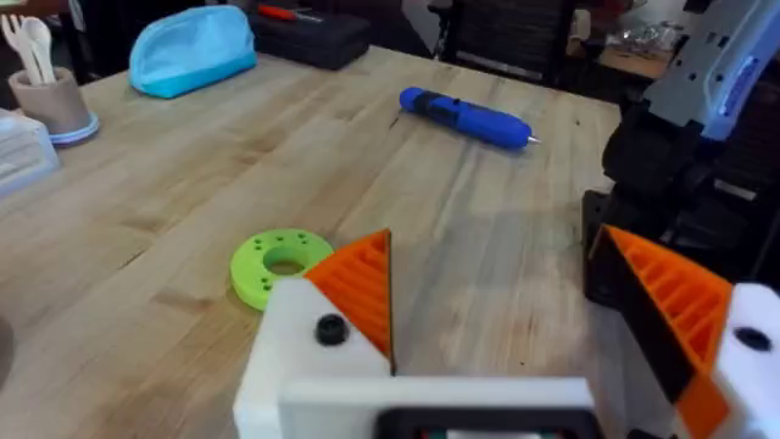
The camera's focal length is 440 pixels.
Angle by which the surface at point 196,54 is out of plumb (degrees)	34
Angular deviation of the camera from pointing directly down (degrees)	53
